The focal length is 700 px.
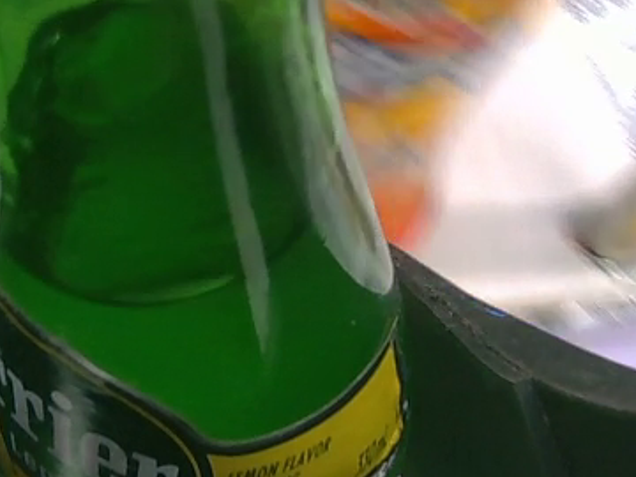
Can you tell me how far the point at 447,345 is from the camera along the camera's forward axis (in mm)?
106

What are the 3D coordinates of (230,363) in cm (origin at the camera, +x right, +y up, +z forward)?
(-1.0, -1.4, 7.7)

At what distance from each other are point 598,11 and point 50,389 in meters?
0.386

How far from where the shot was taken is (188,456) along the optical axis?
3.10 inches

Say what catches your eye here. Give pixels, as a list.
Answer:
- green bottle (174,272)

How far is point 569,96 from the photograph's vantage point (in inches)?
11.04

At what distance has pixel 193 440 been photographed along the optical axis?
0.078m

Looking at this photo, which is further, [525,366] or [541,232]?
[541,232]

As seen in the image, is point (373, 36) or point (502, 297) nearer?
point (373, 36)

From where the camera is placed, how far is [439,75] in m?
0.134

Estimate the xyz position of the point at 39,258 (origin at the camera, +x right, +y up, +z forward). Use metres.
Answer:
(-0.030, -0.002, 0.072)

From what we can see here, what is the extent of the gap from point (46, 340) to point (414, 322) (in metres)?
0.065

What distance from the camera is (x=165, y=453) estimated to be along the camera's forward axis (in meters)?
0.078

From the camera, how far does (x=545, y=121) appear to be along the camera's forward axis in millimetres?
274

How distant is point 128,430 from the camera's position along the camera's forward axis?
0.252ft

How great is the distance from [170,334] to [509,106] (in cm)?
22.8

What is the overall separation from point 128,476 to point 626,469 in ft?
0.165

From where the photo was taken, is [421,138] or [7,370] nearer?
[7,370]
